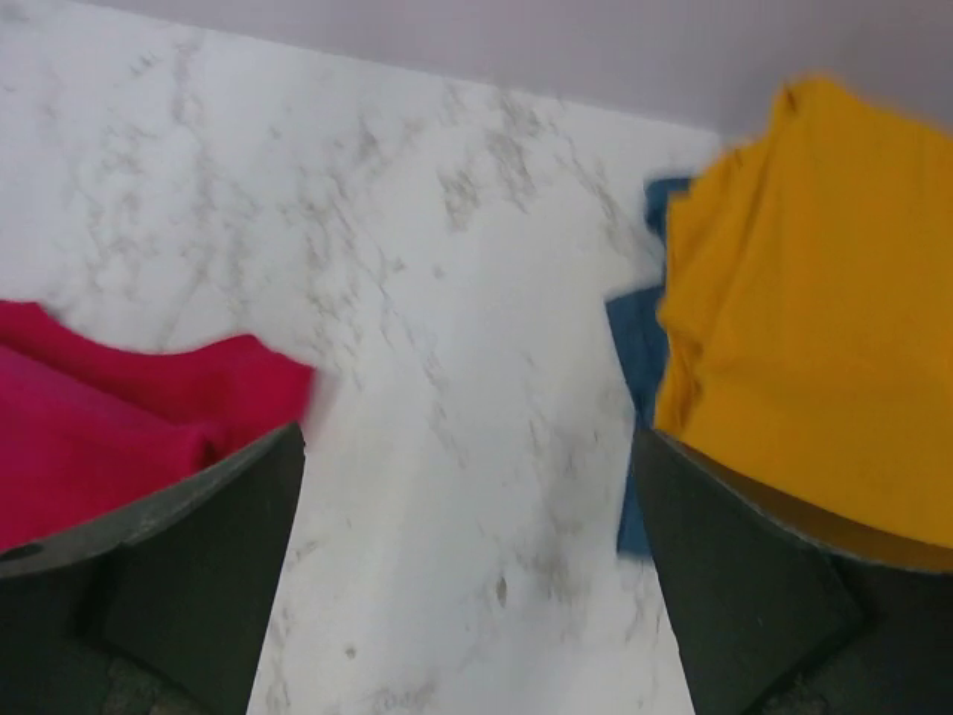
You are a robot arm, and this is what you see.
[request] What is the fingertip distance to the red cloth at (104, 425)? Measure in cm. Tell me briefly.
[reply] About 24.3 cm straight-line.
